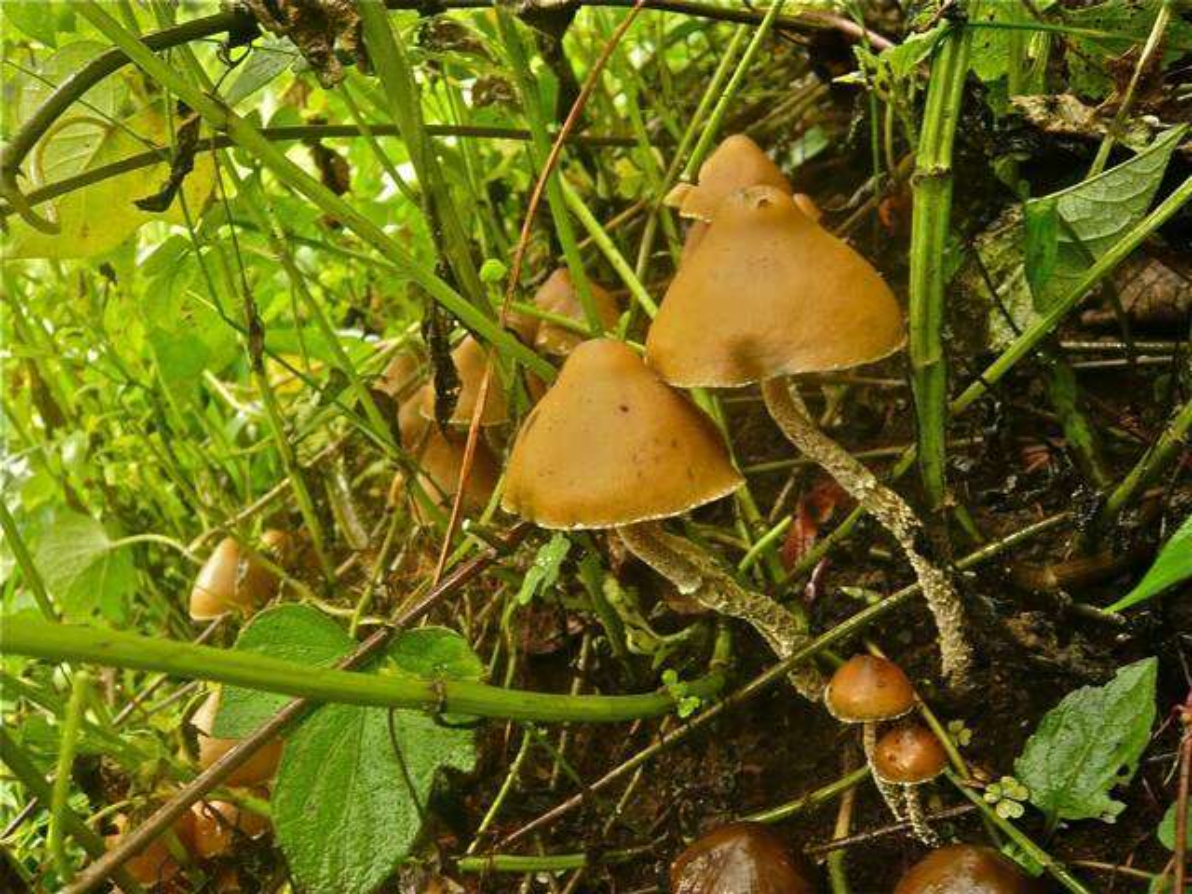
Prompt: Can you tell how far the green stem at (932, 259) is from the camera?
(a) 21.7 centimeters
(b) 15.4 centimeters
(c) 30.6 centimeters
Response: c

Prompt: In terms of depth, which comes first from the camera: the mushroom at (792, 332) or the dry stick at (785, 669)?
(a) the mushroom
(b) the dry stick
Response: a

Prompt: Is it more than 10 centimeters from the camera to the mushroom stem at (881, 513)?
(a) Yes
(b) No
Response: a

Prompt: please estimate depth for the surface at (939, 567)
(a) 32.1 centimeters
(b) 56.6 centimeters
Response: a

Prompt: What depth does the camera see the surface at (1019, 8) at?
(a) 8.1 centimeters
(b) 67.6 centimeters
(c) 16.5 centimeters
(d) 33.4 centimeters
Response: d

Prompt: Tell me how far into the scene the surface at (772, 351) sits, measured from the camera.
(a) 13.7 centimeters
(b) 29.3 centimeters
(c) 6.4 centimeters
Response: b

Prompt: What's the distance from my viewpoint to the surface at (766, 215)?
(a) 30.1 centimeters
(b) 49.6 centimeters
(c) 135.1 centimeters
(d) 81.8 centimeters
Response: a

